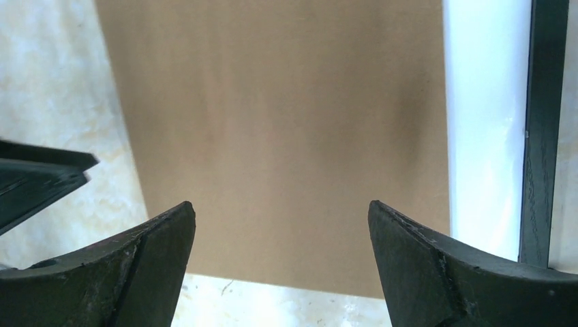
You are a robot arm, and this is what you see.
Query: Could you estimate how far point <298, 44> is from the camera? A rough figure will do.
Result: 24 cm
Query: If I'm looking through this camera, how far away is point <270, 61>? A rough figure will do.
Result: 25 cm
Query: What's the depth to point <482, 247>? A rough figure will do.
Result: 22 cm
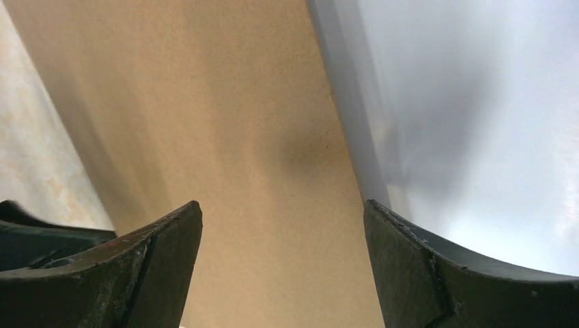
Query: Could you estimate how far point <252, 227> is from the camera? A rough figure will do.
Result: 22 cm
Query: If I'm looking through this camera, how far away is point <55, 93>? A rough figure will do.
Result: 31 cm
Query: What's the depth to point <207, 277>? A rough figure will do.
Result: 28 cm
